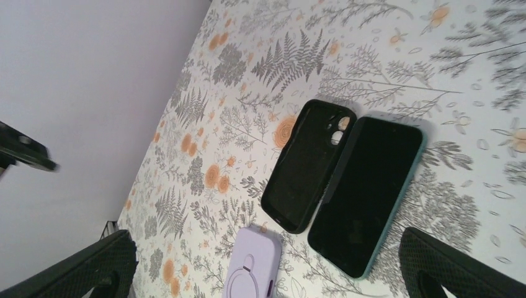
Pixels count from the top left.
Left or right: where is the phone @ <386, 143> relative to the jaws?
Relative to the gripper, the phone @ <386, 143> is on the right.
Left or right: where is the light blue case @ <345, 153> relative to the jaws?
Relative to the gripper, the light blue case @ <345, 153> is on the right.
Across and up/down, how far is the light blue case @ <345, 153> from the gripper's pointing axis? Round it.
To center the light blue case @ <345, 153> on the tool axis, the gripper moves 0.08 m to the right and 0.05 m down.
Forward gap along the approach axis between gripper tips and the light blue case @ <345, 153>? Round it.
The fingertips would draw level with the light blue case @ <345, 153> after a forward move of 0.18 m.
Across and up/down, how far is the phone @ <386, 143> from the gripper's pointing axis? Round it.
Aligning the claw with the phone @ <386, 143> in gripper coordinates takes 0.11 m to the right and 0.03 m down.
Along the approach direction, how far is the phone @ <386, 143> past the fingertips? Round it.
Measured along the approach axis, the fingertips are short of the phone @ <386, 143> by 0.16 m.
